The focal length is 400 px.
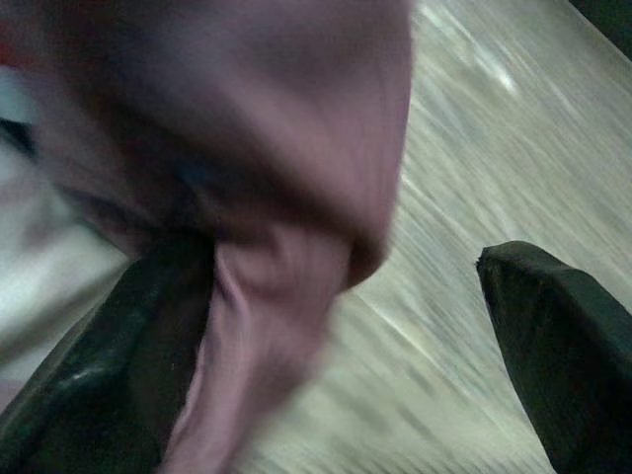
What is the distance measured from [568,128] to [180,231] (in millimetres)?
536

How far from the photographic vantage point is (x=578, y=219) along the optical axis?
33.4cm

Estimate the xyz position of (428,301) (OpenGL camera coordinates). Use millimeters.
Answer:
(54, -33, -195)

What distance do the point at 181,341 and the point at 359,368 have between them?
9.8 cm

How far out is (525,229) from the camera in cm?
28.3

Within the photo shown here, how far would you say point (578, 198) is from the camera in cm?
36.3

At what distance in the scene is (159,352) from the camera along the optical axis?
66mm

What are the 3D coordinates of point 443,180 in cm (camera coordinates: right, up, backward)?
(8.7, 3.6, -27.3)

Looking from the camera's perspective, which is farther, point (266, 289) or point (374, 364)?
point (374, 364)

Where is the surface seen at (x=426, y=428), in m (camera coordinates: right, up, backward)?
(0.042, -0.075, -0.153)

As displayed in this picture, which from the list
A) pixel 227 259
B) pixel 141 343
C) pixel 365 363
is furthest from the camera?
pixel 365 363

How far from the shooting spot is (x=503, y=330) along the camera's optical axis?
0.297 feet

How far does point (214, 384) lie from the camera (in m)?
0.081

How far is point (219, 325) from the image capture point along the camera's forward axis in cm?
8.3

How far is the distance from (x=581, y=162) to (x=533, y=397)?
1.438 ft

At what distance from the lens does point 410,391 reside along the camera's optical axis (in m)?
0.160

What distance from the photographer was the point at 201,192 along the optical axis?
0.076 metres

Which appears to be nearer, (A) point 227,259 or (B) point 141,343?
(B) point 141,343

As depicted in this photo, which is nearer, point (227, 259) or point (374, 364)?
point (227, 259)

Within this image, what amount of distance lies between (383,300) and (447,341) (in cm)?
3.5

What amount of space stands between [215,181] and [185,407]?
0.143 feet

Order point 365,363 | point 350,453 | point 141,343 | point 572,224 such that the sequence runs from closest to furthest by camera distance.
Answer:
point 141,343, point 350,453, point 365,363, point 572,224
